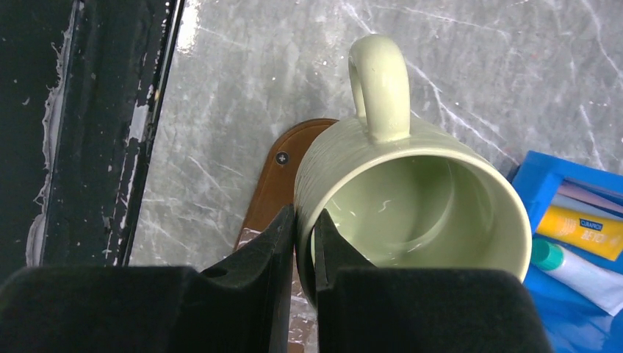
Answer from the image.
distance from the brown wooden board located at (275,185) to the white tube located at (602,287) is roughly 35.9 centimetres
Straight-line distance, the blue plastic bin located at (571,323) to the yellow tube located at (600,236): 9.3 centimetres.
